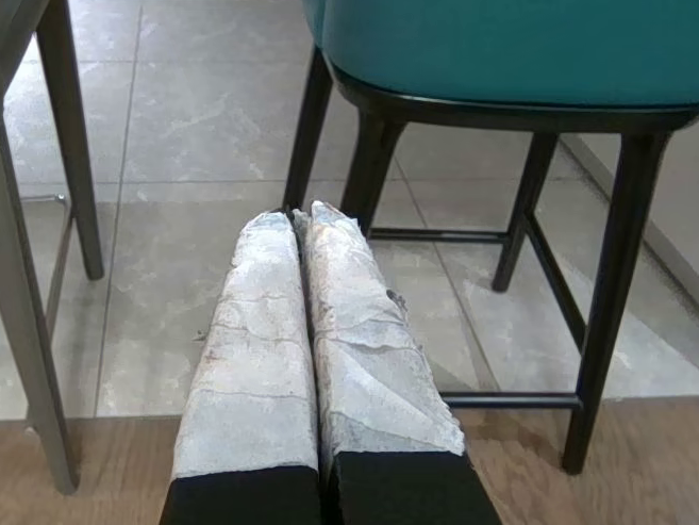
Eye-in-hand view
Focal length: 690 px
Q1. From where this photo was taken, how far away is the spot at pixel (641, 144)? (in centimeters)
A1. The spot at pixel (641, 144) lies at roughly 72.1 centimeters from the camera.

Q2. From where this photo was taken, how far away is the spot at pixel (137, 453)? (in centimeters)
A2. The spot at pixel (137, 453) lies at roughly 89.6 centimeters from the camera.

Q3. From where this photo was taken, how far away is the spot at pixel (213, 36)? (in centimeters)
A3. The spot at pixel (213, 36) lies at roughly 195.8 centimeters from the camera.

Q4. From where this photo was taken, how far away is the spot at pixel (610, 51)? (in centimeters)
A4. The spot at pixel (610, 51) lies at roughly 57.0 centimeters from the camera.

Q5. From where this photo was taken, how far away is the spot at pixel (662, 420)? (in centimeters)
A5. The spot at pixel (662, 420) lies at roughly 108.4 centimeters from the camera.

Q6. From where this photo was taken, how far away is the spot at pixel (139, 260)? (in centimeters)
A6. The spot at pixel (139, 260) lies at roughly 119.5 centimeters from the camera.

